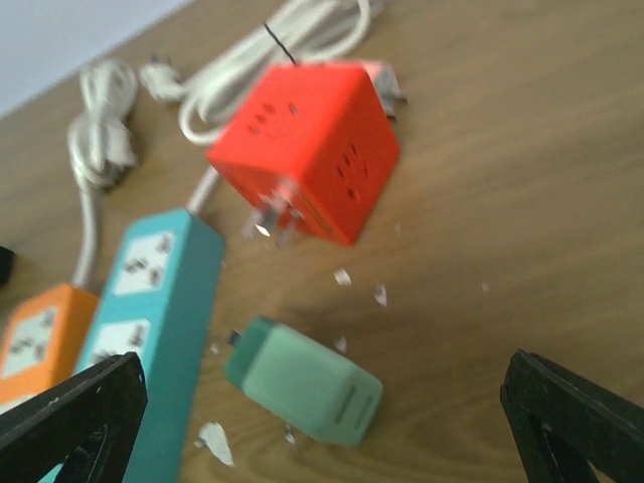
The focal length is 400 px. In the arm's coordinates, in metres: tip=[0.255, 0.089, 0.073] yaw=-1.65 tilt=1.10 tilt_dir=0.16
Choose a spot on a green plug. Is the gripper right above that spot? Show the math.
Green plug: pixel (303, 381)
Spot straight below the gripper: (401, 420)
Gap right in the image: about -0.019 m
Gap up in the image: about 0.007 m
Image right, in the arm's axes = (cos(yaw), sin(yaw)) = (cos(-1.65), sin(-1.65)) = (-0.079, -0.997)
Image up, in the arm's axes = (-sin(yaw), cos(yaw)) = (0.997, -0.079)
Move = gap right * image right + gap up * image up = -0.019 * (-0.079, -0.997) + 0.007 * (0.997, -0.079) = (0.008, 0.018) m
Goal = tip + move = (0.255, 0.089) + (0.008, 0.018) = (0.263, 0.107) m
Length of the move = sqrt(0.008^2 + 0.018^2) = 0.01970 m
Lined up (within 0.02 m)? 0.01970 < 0.02, so yes
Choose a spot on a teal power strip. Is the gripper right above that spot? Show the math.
Teal power strip: pixel (155, 309)
Spot straight below the gripper: (401, 420)
Gap right in the image: about -0.103 m
Gap up in the image: about 0.051 m
Image right, in the arm's axes = (cos(yaw), sin(yaw)) = (cos(-1.65), sin(-1.65)) = (-0.079, -0.997)
Image up, in the arm's axes = (-sin(yaw), cos(yaw)) = (0.997, -0.079)
Move = gap right * image right + gap up * image up = -0.103 * (-0.079, -0.997) + 0.051 * (0.997, -0.079) = (0.059, 0.099) m
Goal = tip + move = (0.255, 0.089) + (0.059, 0.099) = (0.314, 0.188) m
Length of the move = sqrt(0.059^2 + 0.099^2) = 0.115 m
Lined up (within 0.02 m)? 0.115 >= 0.02, so no
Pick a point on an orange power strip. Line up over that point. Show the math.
Orange power strip: pixel (47, 327)
Spot straight below the gripper: (401, 420)
Gap right in the image: about -0.184 m
Gap up in the image: about 0.055 m
Image right, in the arm's axes = (cos(yaw), sin(yaw)) = (cos(-1.65), sin(-1.65)) = (-0.079, -0.997)
Image up, in the arm's axes = (-sin(yaw), cos(yaw)) = (0.997, -0.079)
Move = gap right * image right + gap up * image up = -0.184 * (-0.079, -0.997) + 0.055 * (0.997, -0.079) = (0.069, 0.179) m
Goal = tip + move = (0.255, 0.089) + (0.069, 0.179) = (0.324, 0.268) m
Length of the move = sqrt(0.069^2 + 0.179^2) = 0.192 m
Lined up already (within 0.02 m)? 0.192 >= 0.02, so no
